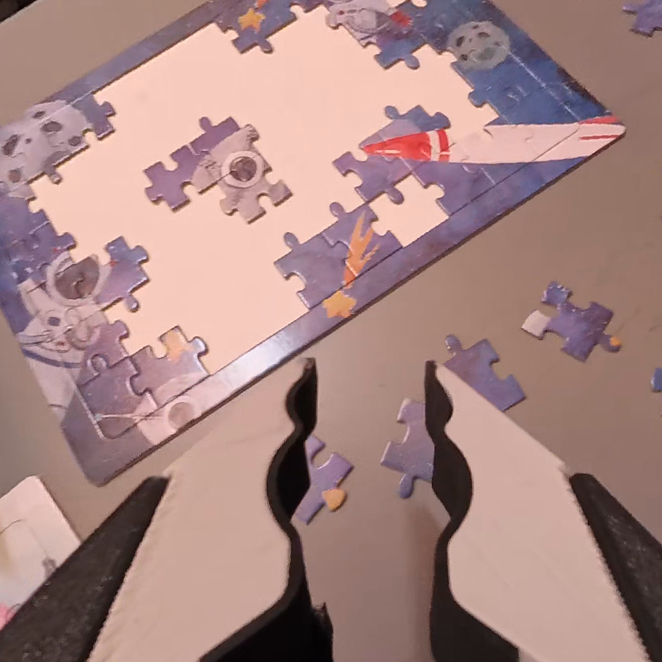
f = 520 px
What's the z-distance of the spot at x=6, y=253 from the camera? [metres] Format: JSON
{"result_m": 0.298}
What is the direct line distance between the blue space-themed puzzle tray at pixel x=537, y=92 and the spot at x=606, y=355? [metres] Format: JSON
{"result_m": 0.145}
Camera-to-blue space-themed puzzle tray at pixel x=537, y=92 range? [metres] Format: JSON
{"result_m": 0.282}
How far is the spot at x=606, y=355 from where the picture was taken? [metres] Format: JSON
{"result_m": 0.218}
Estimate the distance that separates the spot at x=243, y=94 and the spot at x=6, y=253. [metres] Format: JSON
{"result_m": 0.151}
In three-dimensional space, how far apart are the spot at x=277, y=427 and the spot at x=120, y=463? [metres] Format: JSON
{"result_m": 0.161}
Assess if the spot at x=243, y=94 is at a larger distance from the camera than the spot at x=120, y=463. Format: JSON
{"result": true}
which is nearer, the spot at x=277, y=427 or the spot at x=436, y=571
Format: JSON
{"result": "spot at x=436, y=571"}
